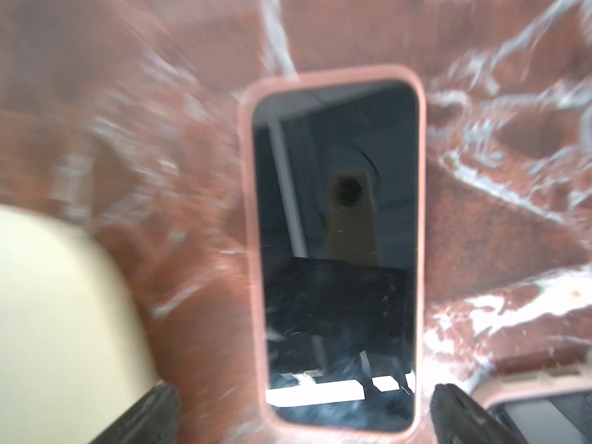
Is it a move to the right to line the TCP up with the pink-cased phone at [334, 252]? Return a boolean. true
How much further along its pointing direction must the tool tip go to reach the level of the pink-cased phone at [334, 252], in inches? ~1.9 inches
